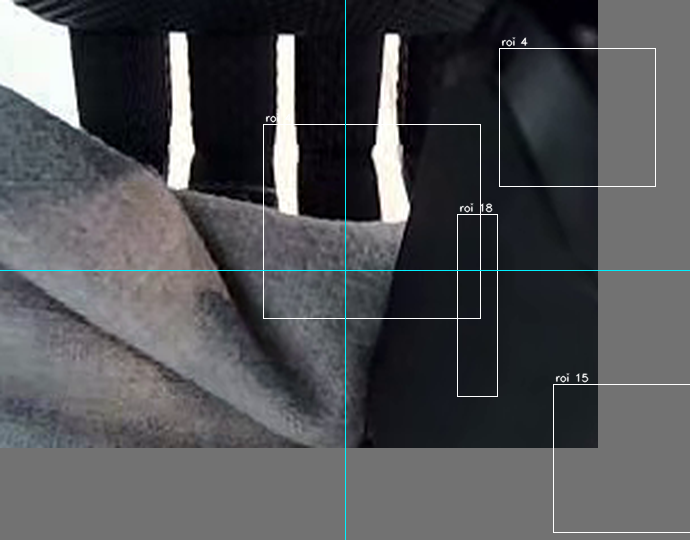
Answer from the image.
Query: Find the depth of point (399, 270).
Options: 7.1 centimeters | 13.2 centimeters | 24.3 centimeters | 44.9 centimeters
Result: 7.1 centimeters
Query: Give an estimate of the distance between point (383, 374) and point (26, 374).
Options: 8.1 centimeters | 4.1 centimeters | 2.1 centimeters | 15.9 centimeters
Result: 4.1 centimeters
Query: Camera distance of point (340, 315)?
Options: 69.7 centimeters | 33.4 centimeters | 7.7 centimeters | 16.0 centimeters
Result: 7.7 centimeters
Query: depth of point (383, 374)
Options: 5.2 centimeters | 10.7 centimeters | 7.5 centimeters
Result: 7.5 centimeters
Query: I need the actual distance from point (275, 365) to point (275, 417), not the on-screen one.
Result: 0.6 centimeters
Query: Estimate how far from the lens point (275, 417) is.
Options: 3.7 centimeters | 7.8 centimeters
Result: 7.8 centimeters
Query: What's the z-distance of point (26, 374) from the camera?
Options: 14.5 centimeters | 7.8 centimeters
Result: 7.8 centimeters
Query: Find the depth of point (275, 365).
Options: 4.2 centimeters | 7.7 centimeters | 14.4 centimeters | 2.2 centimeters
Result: 7.7 centimeters
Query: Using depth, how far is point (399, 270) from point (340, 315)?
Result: 1.0 centimeters
